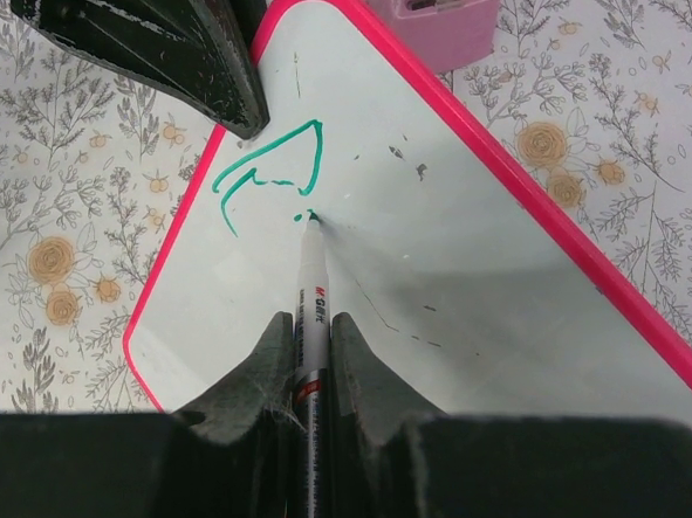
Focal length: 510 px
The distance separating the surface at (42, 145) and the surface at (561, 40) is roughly 0.45 meters.
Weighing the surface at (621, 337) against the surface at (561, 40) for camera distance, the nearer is the surface at (621, 337).
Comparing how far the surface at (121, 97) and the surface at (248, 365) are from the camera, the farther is the surface at (121, 97).
